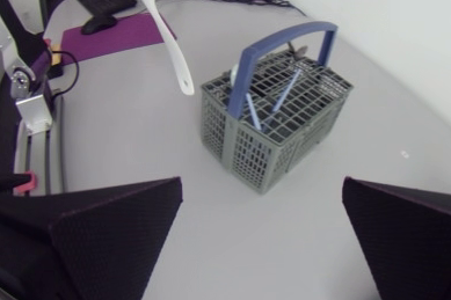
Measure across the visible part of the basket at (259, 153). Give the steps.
Actual span: about 26.7 cm
Opposite edges: (214, 156), (331, 49)
Span in the image = sqrt((331 - 214)^2 + (156 - 49)^2) = 159 px
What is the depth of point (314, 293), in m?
0.282
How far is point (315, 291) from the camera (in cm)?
28.5
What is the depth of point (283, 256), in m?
0.318
